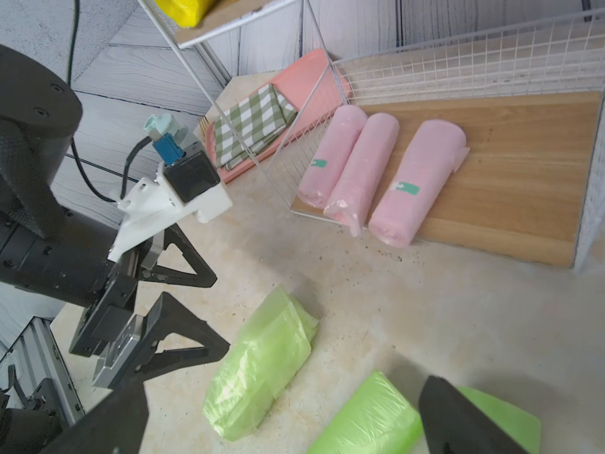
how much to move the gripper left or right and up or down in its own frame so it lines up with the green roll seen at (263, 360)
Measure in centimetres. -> Left: 2.2 cm, then down: 13.9 cm.
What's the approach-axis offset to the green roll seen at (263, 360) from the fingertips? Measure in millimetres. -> 122 mm.
